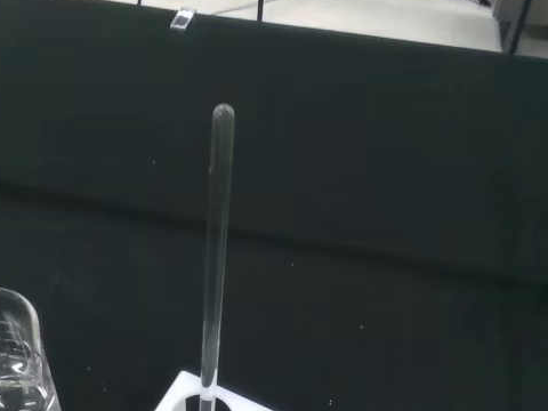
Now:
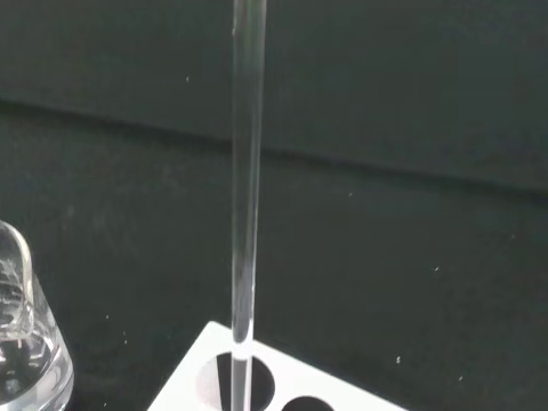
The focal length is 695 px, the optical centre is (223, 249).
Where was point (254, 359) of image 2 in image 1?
[217, 399]
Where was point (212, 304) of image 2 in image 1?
[178, 358]
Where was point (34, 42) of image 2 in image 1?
[20, 129]
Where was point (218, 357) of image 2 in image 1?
[187, 399]
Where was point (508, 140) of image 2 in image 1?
[420, 223]
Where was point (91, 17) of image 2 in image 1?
[70, 108]
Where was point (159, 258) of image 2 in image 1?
[132, 319]
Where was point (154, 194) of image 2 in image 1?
[127, 264]
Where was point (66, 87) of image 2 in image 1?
[49, 169]
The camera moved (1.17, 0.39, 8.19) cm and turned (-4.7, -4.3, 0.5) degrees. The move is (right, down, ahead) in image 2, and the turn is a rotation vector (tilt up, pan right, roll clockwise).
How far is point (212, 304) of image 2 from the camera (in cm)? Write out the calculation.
Match in image 1: (178, 358)
Lens distortion: small
Corrected for the turn = (178, 358) rotated by (4.7, 4.3, -0.5) degrees = (231, 300)
Disparity in x = 231 - 212 = 19 px
Pixels from centre = 231 - 223 = 8 px
Depth = (focal length * move right - pixels from centre * move ahead) / disparity = (695 * 1.17 - 8 * 8.19) / 19 = (813.15 - 65.52) / 19 = 747.63 / 19 = 39.3 cm
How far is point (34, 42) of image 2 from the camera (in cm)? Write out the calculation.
Match in image 1: (20, 129)
Lens distortion: small
Corrected for the turn = (20, 129) rotated by (4.7, 4.3, -0.5) degrees = (71, 74)
Disparity in x = 71 - 34 = 37 px
Pixels from centre = 71 - 223 = -152 px
Depth = (focal length * move right - pixels from centre * move ahead) / disparity = (695 * 1.17 - (-152) * 8.19) / 37 = (813.15 - (-1244.88)) / 37 = 2058.03 / 37 = 55.6 cm
